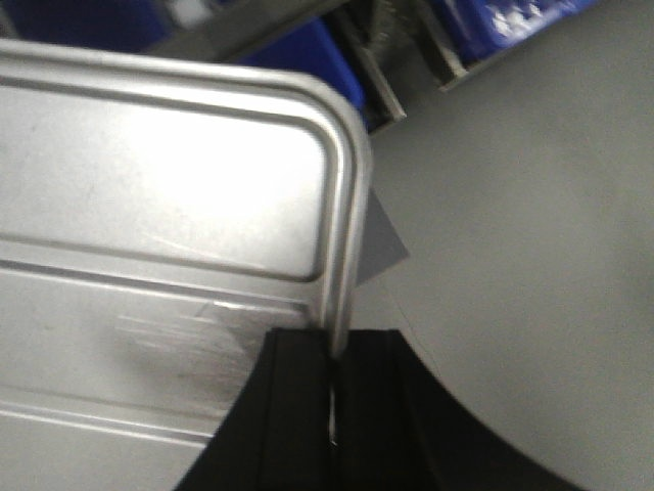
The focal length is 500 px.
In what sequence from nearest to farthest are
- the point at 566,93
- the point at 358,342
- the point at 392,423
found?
the point at 392,423, the point at 358,342, the point at 566,93

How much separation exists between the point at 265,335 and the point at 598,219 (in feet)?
3.824

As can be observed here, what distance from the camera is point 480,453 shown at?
0.227 ft

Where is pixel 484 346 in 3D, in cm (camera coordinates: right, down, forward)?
(32.6, 24.4, 104.3)

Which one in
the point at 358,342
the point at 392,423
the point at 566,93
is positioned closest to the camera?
the point at 392,423

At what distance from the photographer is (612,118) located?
1045mm

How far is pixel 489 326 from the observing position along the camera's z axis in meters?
1.035

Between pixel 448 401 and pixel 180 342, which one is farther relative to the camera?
pixel 180 342

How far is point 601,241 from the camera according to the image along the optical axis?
3.540 feet

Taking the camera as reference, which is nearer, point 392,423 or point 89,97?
point 392,423

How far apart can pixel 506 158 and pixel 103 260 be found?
1.029 meters

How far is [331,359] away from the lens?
103 mm

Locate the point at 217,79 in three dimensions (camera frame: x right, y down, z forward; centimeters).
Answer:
(-2.5, -3.4, 11.5)

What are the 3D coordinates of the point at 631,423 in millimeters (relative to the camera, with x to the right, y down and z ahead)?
(613, 395, 1022)

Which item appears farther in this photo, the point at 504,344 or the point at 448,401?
the point at 504,344

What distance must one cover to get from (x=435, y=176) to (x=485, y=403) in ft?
1.643

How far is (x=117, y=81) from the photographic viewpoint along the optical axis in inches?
4.46

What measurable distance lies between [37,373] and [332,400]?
10.0 centimetres

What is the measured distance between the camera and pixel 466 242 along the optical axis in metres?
1.060

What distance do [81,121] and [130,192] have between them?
0.066 feet

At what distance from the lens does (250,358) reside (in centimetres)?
12.7

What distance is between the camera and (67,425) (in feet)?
0.493

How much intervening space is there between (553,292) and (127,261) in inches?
40.34
